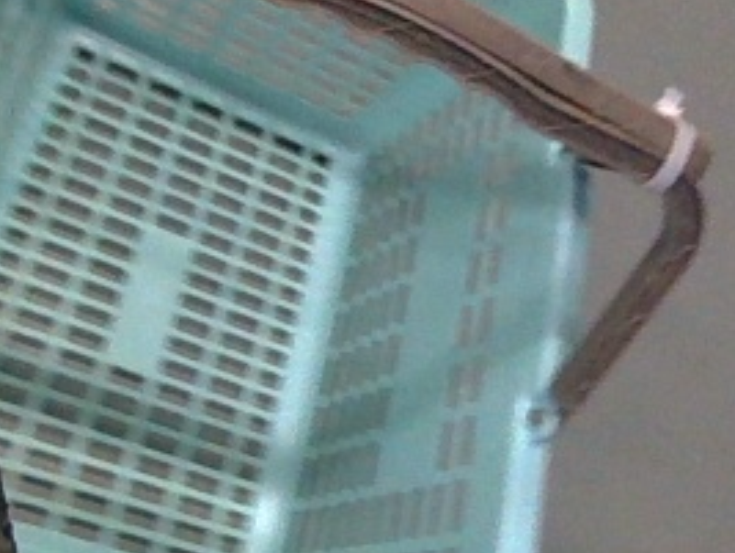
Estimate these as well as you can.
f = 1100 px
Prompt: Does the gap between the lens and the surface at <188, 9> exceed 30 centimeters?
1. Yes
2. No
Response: 1.

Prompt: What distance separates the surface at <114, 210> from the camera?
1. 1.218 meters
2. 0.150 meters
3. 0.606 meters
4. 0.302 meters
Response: 3.

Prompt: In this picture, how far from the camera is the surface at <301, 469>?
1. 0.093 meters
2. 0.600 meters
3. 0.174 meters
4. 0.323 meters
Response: 2.

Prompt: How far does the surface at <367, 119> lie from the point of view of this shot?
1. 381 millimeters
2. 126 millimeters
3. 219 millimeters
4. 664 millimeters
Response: 4.

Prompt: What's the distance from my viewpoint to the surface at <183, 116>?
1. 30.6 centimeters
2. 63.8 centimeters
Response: 2.

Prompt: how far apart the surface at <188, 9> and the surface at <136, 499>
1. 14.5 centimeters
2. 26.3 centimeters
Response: 2.

